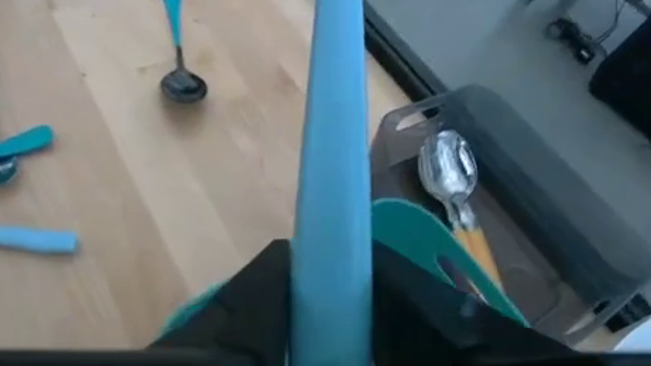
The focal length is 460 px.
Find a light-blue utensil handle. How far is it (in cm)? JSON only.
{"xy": [329, 353], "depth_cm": 8.0}
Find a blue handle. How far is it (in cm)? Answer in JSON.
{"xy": [41, 240], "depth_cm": 31.1}
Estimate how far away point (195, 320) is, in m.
0.067
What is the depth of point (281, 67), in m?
0.476
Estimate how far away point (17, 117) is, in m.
0.369
